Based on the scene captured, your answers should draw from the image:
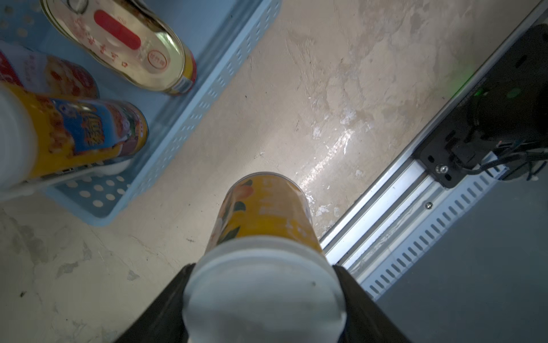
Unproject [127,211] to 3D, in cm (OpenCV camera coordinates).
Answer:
(-18.9, 5.8, 26.3)

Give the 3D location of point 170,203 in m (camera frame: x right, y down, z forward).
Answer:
(-0.129, 0.047, 0.261)

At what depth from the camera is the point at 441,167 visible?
245mm

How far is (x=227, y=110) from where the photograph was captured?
0.790ft

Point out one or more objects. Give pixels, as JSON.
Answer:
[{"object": "short yellow can", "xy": [264, 213]}]

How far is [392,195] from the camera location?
0.27 metres

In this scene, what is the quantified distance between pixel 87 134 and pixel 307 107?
21.8cm

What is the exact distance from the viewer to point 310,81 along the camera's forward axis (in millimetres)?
237

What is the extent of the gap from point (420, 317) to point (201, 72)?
45.9cm

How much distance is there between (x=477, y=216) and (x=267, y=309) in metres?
0.37

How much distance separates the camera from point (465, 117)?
0.24 m

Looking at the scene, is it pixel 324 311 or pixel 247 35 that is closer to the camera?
pixel 324 311

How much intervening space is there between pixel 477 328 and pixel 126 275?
0.55 meters

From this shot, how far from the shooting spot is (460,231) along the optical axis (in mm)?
275

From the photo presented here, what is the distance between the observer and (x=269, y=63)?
23.2 cm

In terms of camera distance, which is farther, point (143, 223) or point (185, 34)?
point (143, 223)

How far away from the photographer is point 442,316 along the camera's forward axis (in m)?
0.30

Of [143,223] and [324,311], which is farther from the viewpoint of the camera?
[143,223]
